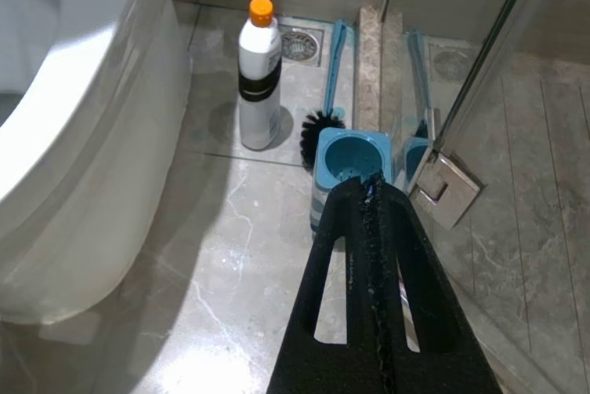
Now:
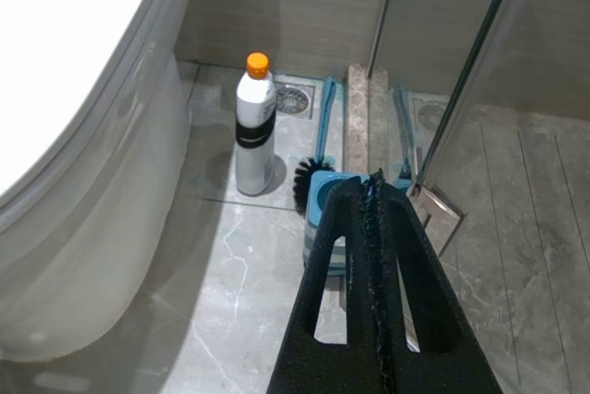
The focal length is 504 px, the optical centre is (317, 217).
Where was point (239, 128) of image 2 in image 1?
[242, 80]
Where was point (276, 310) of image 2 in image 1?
[281, 272]
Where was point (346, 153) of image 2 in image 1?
[357, 105]
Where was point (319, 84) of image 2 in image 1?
[328, 27]
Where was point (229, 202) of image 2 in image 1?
[233, 157]
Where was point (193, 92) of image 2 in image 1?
[194, 36]
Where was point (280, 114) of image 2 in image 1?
[286, 61]
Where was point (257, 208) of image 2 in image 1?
[262, 163]
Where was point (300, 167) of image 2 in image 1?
[307, 120]
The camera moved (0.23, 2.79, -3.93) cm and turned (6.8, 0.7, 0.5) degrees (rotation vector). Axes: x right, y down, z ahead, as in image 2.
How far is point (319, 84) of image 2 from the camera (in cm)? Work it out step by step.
In image 1: (328, 27)
Lens distortion: small
With the camera's turn undone = (328, 27) rotated by (-6.8, -0.7, -0.5) degrees = (320, 93)
Shift in y = 93 - 84 = 9 px, too small to triangulate
Estimated depth ≈ 108.6 cm
